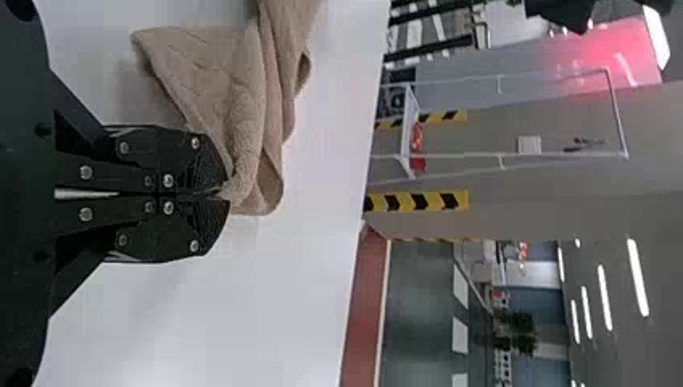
Query: From the point at (390, 307), how far is the point at (529, 313) in centimetres?
Result: 1182
Query: Judging by depth only, is the point at (102, 350) nearer to the viewer than the point at (321, 228)?
Result: yes
Query: distance the point at (653, 142) and the point at (102, 350)
[centimetres]
Result: 241
Query: dist the point at (366, 142) to the point at (321, 228) in centimetres?
Result: 24
Query: Depth to the point at (529, 313), please. [centimetres]
Result: 1270
